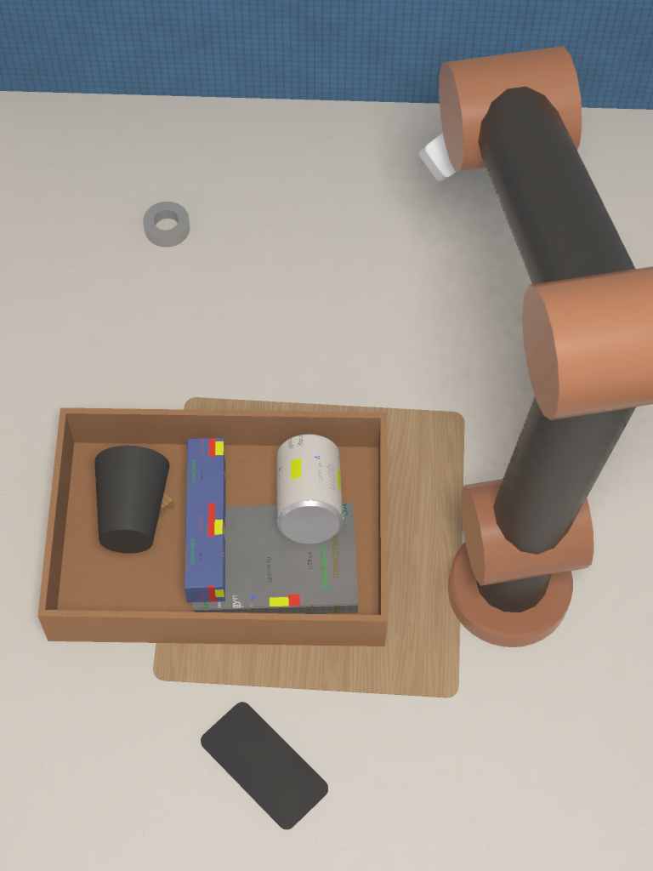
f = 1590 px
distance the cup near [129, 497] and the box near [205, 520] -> About 9cm.
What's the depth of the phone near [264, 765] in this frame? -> About 172cm.
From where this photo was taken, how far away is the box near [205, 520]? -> About 179cm.
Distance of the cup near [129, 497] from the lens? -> About 176cm.
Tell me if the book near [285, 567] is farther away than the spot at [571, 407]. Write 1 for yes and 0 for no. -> 1
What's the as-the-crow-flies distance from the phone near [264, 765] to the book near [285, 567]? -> About 23cm.
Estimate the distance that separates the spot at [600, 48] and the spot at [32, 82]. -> About 76cm.
